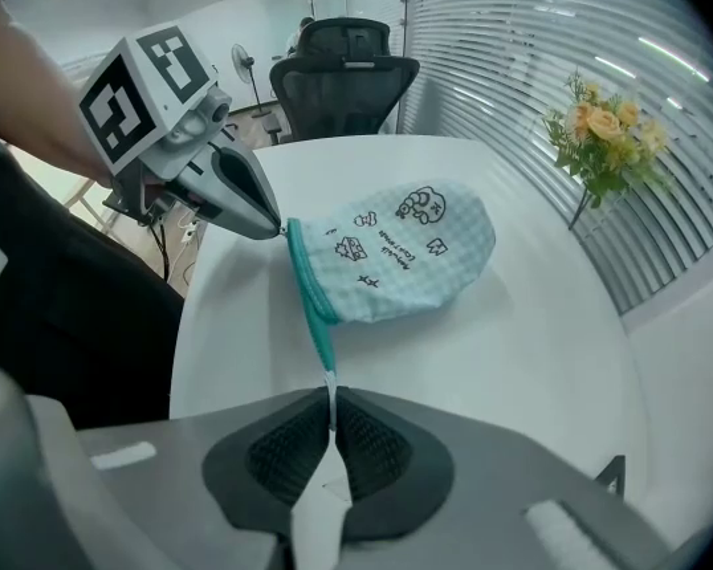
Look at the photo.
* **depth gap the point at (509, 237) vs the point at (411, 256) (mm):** 75
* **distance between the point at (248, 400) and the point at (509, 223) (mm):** 403
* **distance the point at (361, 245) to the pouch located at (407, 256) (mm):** 43
